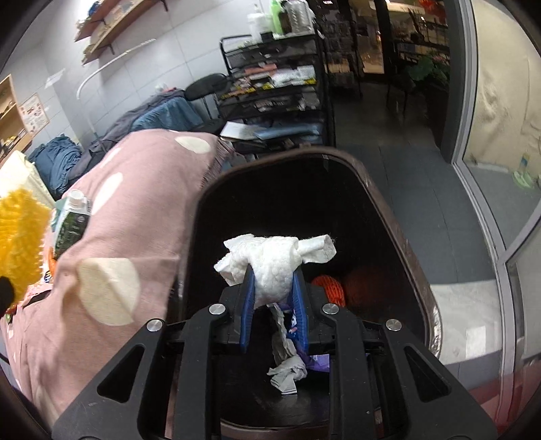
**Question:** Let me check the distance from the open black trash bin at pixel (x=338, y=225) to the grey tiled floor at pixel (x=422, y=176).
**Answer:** approx 1.157m

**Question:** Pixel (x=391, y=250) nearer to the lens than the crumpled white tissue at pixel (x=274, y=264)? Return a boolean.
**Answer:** False

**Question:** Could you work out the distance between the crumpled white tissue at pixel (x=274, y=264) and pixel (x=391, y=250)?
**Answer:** Approximately 0.113m.

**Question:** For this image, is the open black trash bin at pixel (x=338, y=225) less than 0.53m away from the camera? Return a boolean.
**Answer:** True

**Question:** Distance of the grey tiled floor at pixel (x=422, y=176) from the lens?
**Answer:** Somewhere near 1.056m.

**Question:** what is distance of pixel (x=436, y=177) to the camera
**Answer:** It's 1.016m away.

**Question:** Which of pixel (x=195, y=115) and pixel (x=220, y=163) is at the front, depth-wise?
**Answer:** Pixel (x=220, y=163) is nearer the lens.

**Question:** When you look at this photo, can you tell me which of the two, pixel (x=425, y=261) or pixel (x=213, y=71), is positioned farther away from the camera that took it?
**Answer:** Pixel (x=213, y=71) is more distant.

